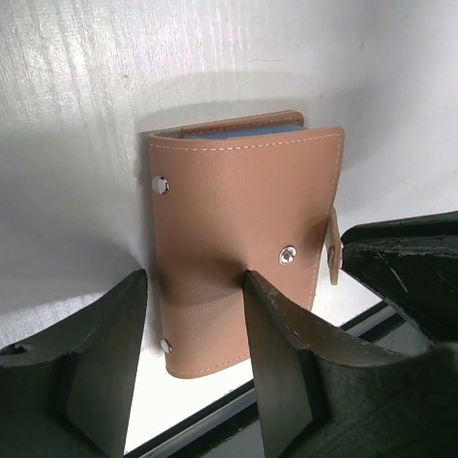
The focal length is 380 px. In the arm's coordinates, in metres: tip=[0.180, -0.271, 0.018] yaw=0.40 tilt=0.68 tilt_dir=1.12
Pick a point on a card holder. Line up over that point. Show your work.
Card holder: at (242, 204)
Going straight down, the gripper lands at: (193, 278)
Gap right in the image: about 0.016 m
Gap up in the image: about 0.031 m
Image right, in the arm's axes = (cos(yaw), sin(yaw)) = (cos(0.40), sin(0.40)) = (0.921, 0.389)
Image up, in the arm's axes = (-sin(yaw), cos(yaw)) = (-0.389, 0.921)
Move = gap right * image right + gap up * image up = 0.016 * (0.921, 0.389) + 0.031 * (-0.389, 0.921) = (0.003, 0.035) m
Goal = tip + move = (0.180, -0.271) + (0.003, 0.035) = (0.183, -0.236) m
Length of the move = sqrt(0.003^2 + 0.035^2) = 0.035 m
Lined up already (within 0.02 m)? 0.035 >= 0.02, so no
